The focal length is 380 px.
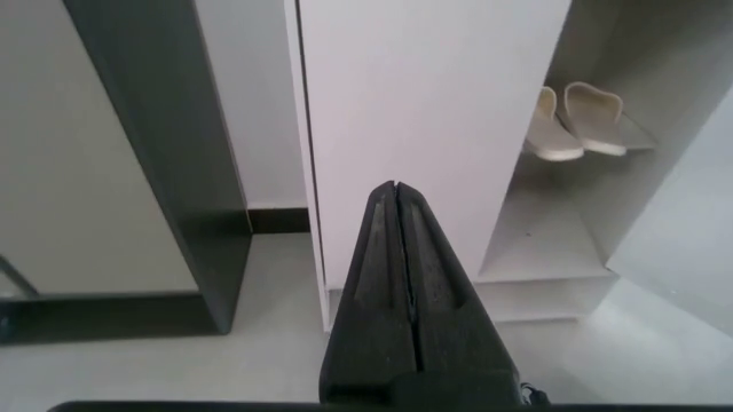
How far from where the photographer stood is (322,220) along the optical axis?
0.484 metres

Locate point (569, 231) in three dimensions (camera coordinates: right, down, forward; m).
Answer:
(0.370, 0.035, 0.670)

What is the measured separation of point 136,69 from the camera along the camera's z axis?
1.289ft

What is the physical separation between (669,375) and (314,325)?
24.38 inches

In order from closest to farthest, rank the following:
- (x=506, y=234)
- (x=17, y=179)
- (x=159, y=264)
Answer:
(x=17, y=179) → (x=159, y=264) → (x=506, y=234)

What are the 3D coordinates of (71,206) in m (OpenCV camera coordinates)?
(-0.355, -0.007, 0.445)

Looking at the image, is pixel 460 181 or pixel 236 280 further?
pixel 236 280

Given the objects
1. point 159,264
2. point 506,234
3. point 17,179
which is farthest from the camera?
point 506,234

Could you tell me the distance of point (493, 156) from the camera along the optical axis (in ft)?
1.429

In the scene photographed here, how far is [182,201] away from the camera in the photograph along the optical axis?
1.631ft

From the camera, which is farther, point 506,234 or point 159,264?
point 506,234

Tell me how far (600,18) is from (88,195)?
0.784 metres

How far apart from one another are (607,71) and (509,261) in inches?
14.09

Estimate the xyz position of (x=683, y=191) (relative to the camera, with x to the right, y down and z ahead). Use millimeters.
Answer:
(420, -27, 486)

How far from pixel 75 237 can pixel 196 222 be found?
0.146 meters

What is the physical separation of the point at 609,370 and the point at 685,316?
21.7 cm

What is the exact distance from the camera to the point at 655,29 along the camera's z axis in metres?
0.519

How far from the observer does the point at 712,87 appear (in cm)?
43.3

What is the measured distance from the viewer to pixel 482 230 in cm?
51.9

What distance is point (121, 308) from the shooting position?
648mm

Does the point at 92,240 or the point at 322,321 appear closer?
the point at 92,240

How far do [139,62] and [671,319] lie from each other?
95.4 centimetres

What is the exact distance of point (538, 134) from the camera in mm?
506
